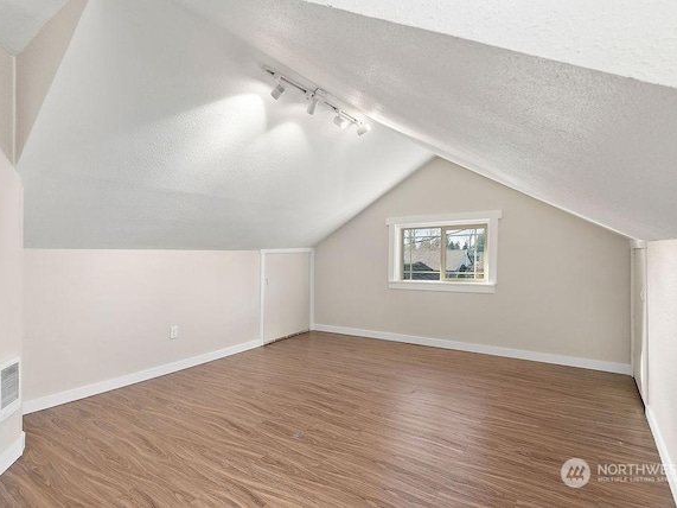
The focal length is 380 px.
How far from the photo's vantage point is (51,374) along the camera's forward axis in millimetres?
2841

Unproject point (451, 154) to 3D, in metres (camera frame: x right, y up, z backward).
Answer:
(0.83, 0.74, -2.82)

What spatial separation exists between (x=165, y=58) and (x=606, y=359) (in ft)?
15.6

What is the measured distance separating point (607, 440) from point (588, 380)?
1382mm

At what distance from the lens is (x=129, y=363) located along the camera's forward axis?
11.2 ft

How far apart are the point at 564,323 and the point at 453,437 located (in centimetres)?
247

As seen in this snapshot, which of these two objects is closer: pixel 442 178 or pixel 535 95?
pixel 535 95

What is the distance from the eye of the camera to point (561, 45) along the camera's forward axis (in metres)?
0.55

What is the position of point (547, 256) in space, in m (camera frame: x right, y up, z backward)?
(2.35, -0.03, -4.32)

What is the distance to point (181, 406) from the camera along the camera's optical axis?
9.56 feet

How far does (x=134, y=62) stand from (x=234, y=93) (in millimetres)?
670

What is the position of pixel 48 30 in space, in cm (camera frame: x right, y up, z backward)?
(-147, 113, -185)

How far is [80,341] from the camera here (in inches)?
119

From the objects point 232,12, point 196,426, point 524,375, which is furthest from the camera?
point 524,375

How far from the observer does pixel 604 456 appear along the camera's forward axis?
229cm

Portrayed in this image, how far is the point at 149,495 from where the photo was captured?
1842 mm

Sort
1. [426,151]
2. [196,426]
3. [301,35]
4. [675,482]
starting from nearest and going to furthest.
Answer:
1. [301,35]
2. [675,482]
3. [196,426]
4. [426,151]

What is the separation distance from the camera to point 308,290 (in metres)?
5.90

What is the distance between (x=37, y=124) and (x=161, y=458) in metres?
1.99

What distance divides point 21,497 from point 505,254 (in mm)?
4655

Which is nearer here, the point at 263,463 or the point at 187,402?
the point at 263,463

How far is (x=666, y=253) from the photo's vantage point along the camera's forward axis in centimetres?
211

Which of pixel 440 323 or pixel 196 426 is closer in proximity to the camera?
pixel 196 426
